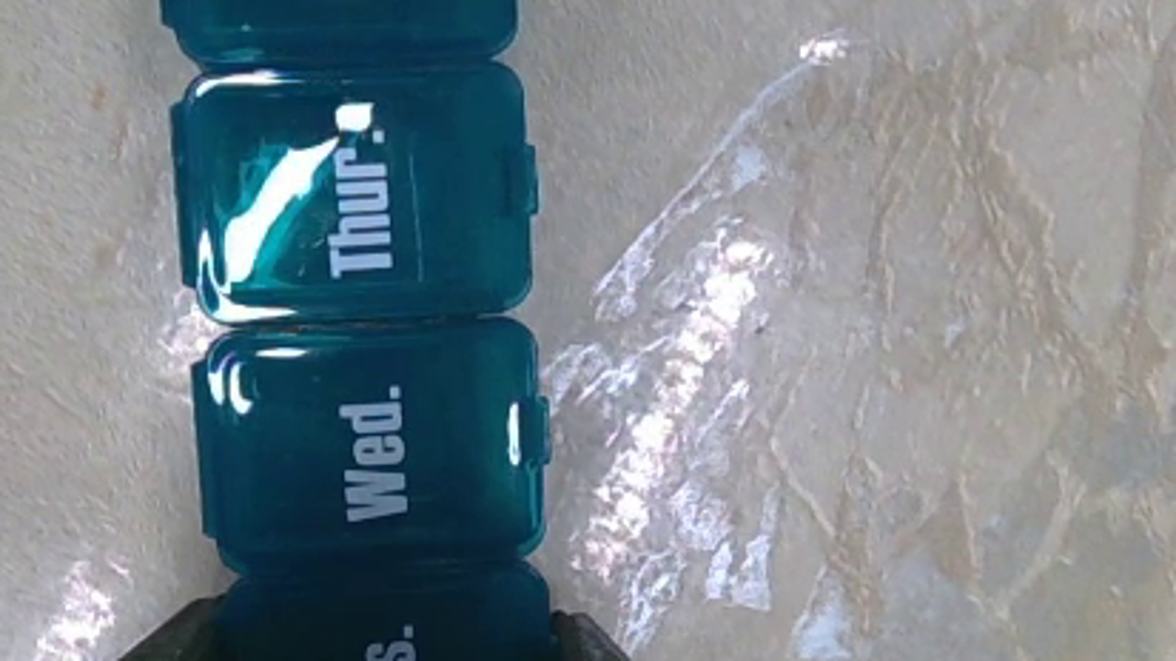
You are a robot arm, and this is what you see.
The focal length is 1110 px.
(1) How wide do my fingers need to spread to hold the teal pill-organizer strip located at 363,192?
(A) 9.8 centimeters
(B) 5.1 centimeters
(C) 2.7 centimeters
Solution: C
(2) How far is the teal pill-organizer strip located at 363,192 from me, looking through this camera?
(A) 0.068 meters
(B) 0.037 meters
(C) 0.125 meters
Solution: C
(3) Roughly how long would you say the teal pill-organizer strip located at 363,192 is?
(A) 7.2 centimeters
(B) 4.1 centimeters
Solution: B
